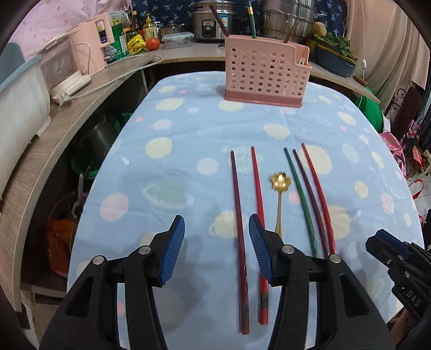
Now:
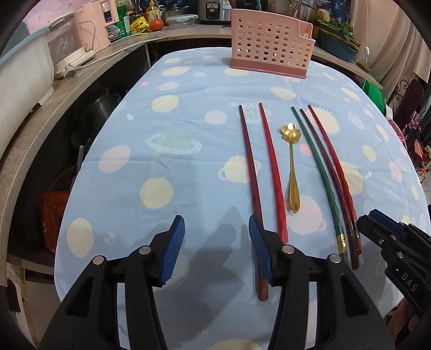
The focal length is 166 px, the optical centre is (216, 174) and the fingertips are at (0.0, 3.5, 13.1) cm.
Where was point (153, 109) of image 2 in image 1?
[148, 154]
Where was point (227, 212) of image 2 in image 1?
[215, 263]
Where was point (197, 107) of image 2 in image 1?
[190, 153]
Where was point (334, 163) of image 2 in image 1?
[322, 209]
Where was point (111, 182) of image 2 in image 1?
[113, 231]
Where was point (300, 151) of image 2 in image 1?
[289, 199]
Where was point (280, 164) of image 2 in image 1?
[267, 218]
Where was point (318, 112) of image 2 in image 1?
[311, 151]
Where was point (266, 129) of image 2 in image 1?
[256, 179]
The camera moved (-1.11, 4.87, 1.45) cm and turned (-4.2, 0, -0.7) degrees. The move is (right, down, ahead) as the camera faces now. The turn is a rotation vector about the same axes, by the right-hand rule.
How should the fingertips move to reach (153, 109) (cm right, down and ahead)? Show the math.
Same point in image 1: (148, 154)
Lens distortion: too large to triangulate
Depth by eye ≈ 22.9 cm
Right of the camera ≈ -9.6 cm
Down from the camera ≈ -10.0 cm
Offset = (right, down, depth) - fingertips = (-9.6, -10.0, 22.9) - (0.0, 3.5, 13.1) = (-9.6, -13.5, 9.8) cm
Would the fingertips close on that exact spot? no
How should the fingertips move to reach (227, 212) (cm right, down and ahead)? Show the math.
Same point in image 1: (215, 263)
Lens distortion: too large to triangulate
Depth by eye ≈ 14.7 cm
Right of the camera = (x - centre x) * depth / focal length = (227 - 216) * 14.7 / 166 = 1.0 cm
Down from the camera = (y - centre y) * depth / focal length = (212 - 174) * 14.7 / 166 = 3.4 cm
Offset = (right, down, depth) - fingertips = (1.0, 3.4, 14.7) - (0.0, 3.5, 13.1) = (1.0, -0.1, 1.6) cm
Would the fingertips close on that exact spot? no
